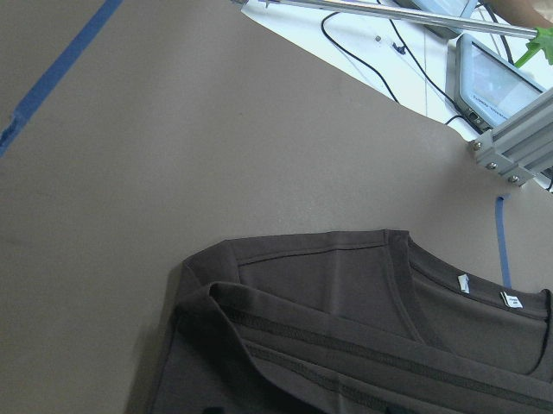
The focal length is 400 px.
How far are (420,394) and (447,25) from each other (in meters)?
0.66

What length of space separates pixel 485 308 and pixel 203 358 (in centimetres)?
24.4

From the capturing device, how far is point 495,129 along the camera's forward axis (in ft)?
1.36

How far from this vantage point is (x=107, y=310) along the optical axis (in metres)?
0.21

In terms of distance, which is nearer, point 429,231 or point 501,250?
point 429,231

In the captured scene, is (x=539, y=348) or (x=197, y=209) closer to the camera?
(x=197, y=209)

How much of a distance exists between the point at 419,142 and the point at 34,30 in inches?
13.29

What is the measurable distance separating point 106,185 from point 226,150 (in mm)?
88

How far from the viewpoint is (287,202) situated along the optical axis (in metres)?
0.29

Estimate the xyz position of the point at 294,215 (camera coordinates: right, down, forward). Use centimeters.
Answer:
(1.3, 0.4, 29.3)

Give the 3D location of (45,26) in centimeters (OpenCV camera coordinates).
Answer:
(-15.7, -12.4, 27.1)

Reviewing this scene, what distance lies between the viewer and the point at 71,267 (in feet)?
0.69

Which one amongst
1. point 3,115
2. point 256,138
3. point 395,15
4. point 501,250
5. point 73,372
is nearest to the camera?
point 73,372

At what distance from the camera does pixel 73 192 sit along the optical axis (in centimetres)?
22.9

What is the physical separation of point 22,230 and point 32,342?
0.06 metres

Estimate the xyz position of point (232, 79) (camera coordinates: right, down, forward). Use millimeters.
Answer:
(-36, -106, 327)

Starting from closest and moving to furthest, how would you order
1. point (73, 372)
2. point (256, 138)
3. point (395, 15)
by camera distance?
1. point (73, 372)
2. point (256, 138)
3. point (395, 15)

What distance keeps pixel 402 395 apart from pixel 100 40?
1.047 feet

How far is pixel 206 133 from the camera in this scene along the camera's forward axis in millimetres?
290

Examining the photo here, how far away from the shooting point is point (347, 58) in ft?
1.99

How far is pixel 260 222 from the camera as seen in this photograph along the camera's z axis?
0.908ft

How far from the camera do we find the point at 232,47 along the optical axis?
34.4 centimetres

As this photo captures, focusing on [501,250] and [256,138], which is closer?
[256,138]
